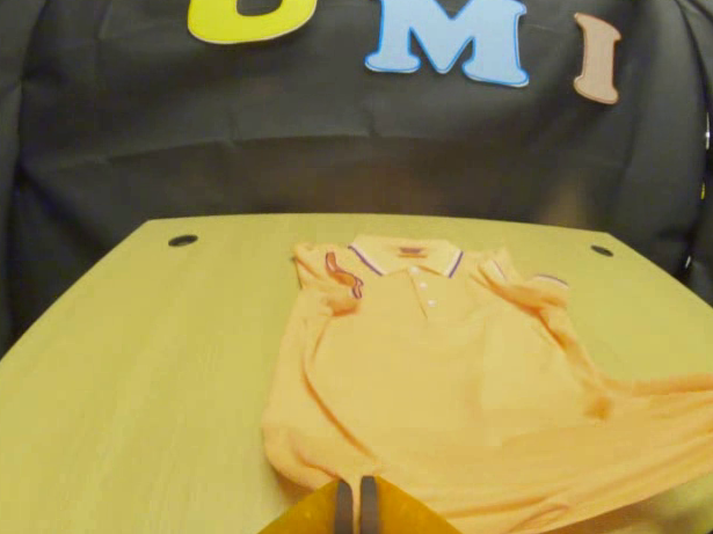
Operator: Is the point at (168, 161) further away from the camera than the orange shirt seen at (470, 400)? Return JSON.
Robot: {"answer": true}
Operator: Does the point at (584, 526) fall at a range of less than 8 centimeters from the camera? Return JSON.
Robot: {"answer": false}
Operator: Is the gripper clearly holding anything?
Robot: No, nothing clearly
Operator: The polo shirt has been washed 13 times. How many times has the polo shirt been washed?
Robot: The polo shirt has been washed 13 times.
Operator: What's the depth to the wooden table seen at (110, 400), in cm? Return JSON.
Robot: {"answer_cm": 27.9}
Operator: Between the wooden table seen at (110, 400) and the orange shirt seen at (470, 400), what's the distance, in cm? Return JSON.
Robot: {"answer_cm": 34.3}
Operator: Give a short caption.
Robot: Polo shirt spread on a table
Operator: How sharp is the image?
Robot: Somewhat soft and grainy
